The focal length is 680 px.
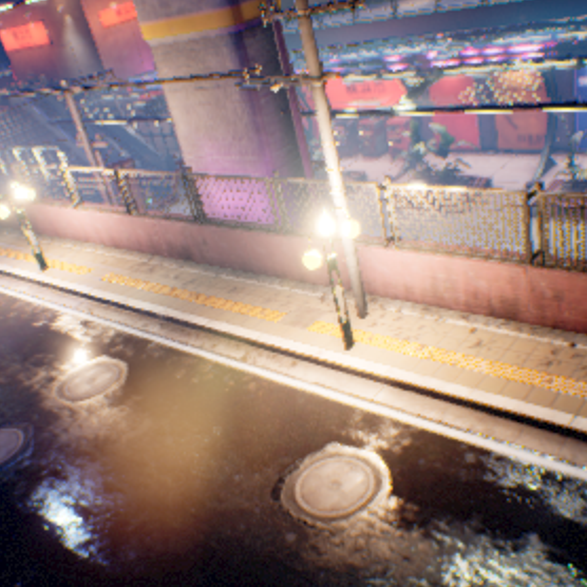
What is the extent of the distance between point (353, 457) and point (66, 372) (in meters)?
6.50

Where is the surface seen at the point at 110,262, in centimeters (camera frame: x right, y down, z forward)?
(-465, -76, 1703)

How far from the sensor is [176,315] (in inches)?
536

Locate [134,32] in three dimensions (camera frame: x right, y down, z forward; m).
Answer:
(-11.16, -18.14, 47.13)

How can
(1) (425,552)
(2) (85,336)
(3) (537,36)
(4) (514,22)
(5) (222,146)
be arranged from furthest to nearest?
1. (4) (514,22)
2. (3) (537,36)
3. (5) (222,146)
4. (2) (85,336)
5. (1) (425,552)

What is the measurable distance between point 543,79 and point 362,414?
2509 centimetres

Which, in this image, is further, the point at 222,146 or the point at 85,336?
the point at 222,146

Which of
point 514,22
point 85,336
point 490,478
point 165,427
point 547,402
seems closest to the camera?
point 490,478

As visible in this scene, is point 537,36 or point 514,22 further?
point 514,22

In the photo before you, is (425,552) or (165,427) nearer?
(425,552)

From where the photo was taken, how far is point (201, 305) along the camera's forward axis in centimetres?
1378

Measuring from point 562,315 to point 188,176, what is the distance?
7.94 meters

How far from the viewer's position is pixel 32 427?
1152cm

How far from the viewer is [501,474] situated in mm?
8346

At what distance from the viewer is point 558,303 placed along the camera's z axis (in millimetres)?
10069

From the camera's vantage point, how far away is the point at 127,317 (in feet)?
47.5

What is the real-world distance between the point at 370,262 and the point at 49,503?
6.56 meters

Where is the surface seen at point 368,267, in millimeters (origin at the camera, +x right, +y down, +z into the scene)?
(1336, -462, 12194)

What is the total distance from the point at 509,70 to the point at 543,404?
52.4 feet

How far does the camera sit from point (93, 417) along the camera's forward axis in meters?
11.4

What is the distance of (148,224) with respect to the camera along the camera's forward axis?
16.2 metres

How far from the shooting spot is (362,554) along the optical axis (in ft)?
25.3

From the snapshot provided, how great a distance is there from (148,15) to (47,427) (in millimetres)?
9237
